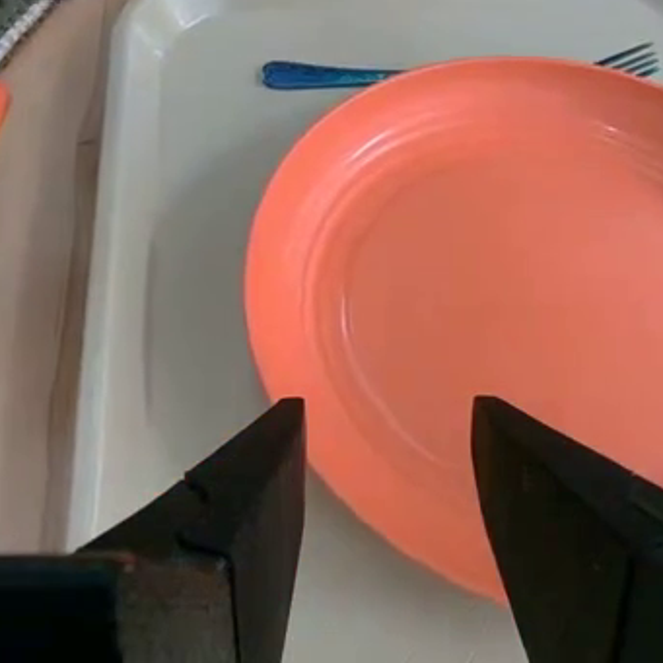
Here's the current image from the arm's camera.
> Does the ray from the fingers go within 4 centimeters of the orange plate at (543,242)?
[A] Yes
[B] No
B
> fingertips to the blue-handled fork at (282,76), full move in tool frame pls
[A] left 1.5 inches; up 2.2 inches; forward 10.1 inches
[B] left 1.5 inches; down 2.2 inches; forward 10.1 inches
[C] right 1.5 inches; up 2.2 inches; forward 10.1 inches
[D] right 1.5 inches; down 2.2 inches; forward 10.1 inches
A
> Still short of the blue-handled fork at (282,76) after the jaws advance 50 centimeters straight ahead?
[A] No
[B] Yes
A
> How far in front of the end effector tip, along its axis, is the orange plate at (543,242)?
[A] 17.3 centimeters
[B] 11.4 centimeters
A
